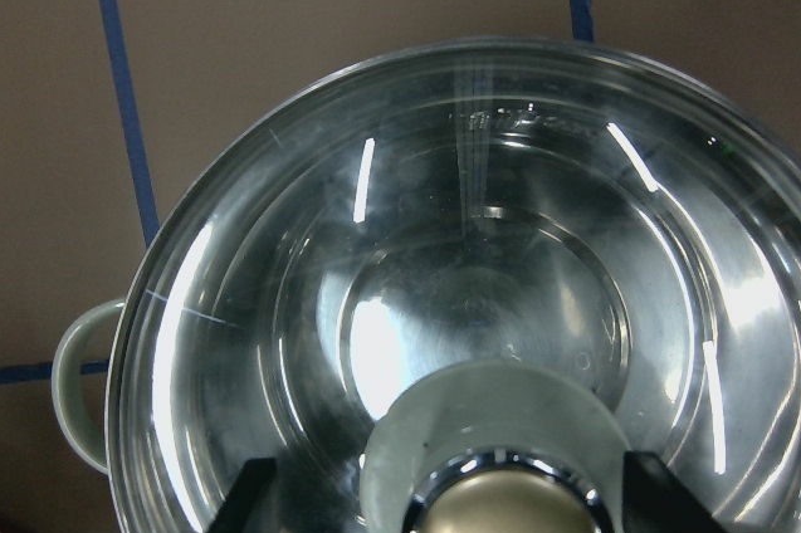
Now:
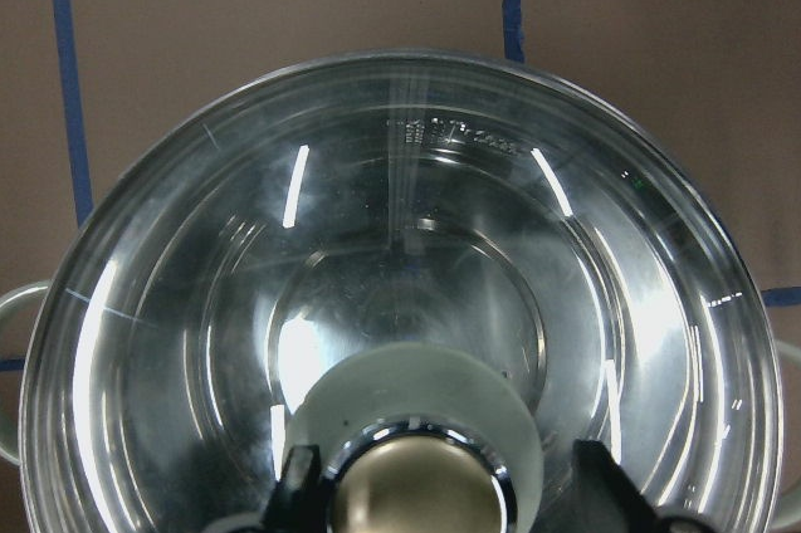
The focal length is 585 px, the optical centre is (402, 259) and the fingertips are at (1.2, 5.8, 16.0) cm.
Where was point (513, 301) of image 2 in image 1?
[590, 286]
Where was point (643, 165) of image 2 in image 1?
[734, 142]
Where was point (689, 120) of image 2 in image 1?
[777, 82]
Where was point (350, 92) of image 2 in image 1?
[412, 88]
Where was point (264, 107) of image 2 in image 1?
[328, 109]
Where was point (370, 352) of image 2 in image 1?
[448, 370]
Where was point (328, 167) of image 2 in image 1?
[394, 161]
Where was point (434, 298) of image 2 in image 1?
[506, 288]
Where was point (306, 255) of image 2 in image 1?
[371, 252]
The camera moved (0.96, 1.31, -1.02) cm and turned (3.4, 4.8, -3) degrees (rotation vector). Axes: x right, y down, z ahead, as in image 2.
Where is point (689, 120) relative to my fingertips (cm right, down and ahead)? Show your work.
Match in image 1: (777, 82)
Lens distortion: small, but the parallax is too slight for a reliable depth
Depth by eye ≈ 31.3 cm
Right of the camera = (x − centre x) × depth / focal length = (689 − 402) × 31.3 / 585 = 15.4 cm
Down from the camera = (y − centre y) × depth / focal length = (120 − 259) × 31.3 / 585 = -7.4 cm
Offset = (right, down, depth) − fingertips = (15.4, -7.4, 31.3) − (1.2, 5.8, 16.0) = (14.2, -13.2, 15.3) cm
Between the fingers? no
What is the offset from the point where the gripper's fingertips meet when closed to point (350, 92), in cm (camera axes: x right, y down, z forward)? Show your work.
Match in image 1: (412, 88)
Lens distortion: small
With the camera's turn undone = (412, 88) rotated by (-3.4, -4.8, 3) degrees = (371, 124)
Shift in y = 124 − 92 = 32 px
Pixels from centre = 124 − 259 = -135 px
Depth = (focal length × move down − pixels from centre × move ahead) / shift = (585 × 1.31 − (-135) × (-1.02)) / 32 = (766.35 − 137.7) / 32 = 628.65 / 32 = 19.6 cm
Right of the camera = (x − centre x) × depth / focal length = (350 − 402) × 19.6 / 585 = -1.7 cm
Down from the camera = (y − centre y) × depth / focal length = (92 − 259) × 19.6 / 585 = -5.6 cm
Offset = (right, down, depth) − fingertips = (-1.7, -5.6, 19.6) − (1.2, 5.8, 16.0) = (-2.9, -11.4, 3.6) cm
Between the fingers? no
